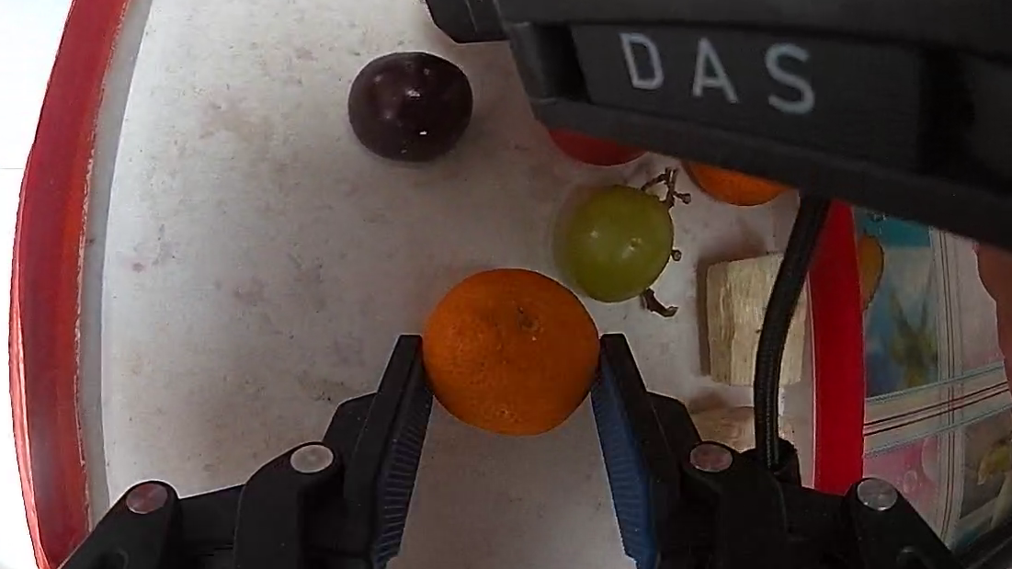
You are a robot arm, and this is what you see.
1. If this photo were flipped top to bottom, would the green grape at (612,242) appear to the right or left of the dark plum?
right
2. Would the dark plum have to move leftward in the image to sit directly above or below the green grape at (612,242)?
no
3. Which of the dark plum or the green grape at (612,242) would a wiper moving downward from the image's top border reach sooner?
the dark plum
